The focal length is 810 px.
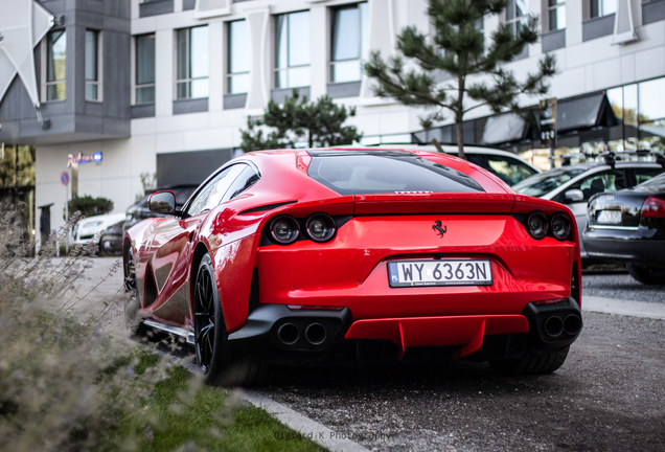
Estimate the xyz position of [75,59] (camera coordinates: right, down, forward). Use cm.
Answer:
(-1073, -697, 3397)

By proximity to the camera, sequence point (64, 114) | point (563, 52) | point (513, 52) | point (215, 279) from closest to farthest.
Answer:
point (215, 279) < point (513, 52) < point (563, 52) < point (64, 114)

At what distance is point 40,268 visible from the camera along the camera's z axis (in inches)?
199

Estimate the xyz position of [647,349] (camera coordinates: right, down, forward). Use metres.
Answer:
(2.28, 0.89, 5.87)

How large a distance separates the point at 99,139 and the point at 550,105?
972 inches

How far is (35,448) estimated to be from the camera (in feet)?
6.38

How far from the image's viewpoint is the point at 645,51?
20781 millimetres

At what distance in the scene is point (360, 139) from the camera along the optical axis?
25.2m

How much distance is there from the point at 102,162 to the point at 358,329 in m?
34.6

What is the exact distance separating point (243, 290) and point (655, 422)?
201 centimetres

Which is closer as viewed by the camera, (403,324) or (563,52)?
(403,324)

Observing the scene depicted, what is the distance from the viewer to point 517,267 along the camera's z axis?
413cm

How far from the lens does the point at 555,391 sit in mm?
4371

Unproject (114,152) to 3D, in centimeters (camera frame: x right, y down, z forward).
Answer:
(-977, -331, 3644)

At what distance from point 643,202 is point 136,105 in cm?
2970

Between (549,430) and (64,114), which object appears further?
(64,114)

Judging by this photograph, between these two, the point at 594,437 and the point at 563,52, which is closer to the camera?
the point at 594,437

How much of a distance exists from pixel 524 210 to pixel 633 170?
877 cm

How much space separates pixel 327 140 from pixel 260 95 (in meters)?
9.44

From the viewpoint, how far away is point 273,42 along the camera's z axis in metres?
32.7

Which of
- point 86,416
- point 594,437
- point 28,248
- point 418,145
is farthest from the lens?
point 418,145

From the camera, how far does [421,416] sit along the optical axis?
12.4ft

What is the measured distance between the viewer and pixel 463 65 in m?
16.3
